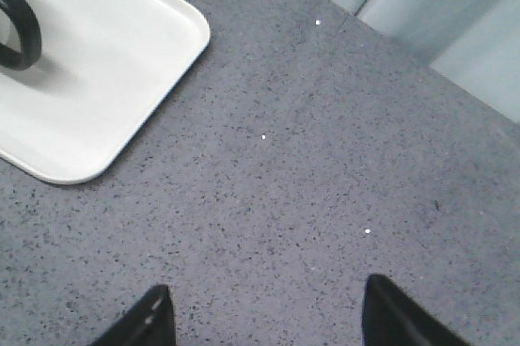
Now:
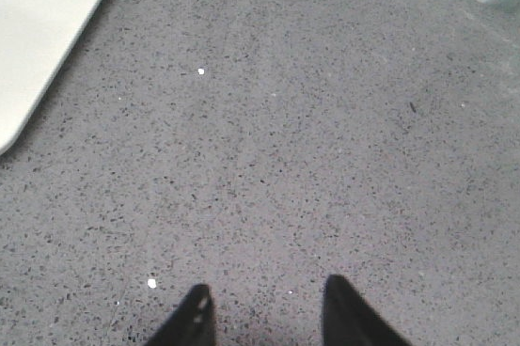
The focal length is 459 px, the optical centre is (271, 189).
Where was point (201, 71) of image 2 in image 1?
[264, 137]
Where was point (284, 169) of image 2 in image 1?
[317, 238]
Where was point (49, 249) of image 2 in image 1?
[115, 267]
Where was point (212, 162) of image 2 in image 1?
[259, 219]
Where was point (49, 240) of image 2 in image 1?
[116, 259]
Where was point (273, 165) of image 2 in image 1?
[309, 232]
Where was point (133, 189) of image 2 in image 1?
[190, 229]
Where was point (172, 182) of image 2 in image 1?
[223, 230]
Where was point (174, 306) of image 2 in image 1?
[206, 340]
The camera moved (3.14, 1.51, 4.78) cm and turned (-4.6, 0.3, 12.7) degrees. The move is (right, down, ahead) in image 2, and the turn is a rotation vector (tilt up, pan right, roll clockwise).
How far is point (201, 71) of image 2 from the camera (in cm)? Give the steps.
In image 1: (264, 137)
Lens distortion: small
Corrected for the turn = (264, 137) rotated by (4.6, -0.3, -12.7) degrees = (246, 103)
Disparity in x = 246 - 201 = 45 px
Pixels from centre = 246 - 271 = -25 px
Depth = (focal length * move right - pixels from centre * move ahead) / disparity = (459 * 3.14 - (-25) * 4.78) / 45 = (1441.26 - (-119.5)) / 45 = 1560.76 / 45 = 34.7 cm
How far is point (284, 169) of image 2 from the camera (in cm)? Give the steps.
In image 1: (317, 238)
Lens distortion: small
Corrected for the turn = (317, 238) rotated by (4.6, -0.3, -12.7) degrees = (320, 190)
Disparity in x = 320 - 284 = 36 px
Pixels from centre = 320 - 271 = 49 px
Depth = (focal length * move right - pixels from centre * move ahead) / disparity = (459 * 3.14 - 49 * 4.78) / 36 = (1441.26 - 234.22) / 36 = 1207.04 / 36 = 33.5 cm
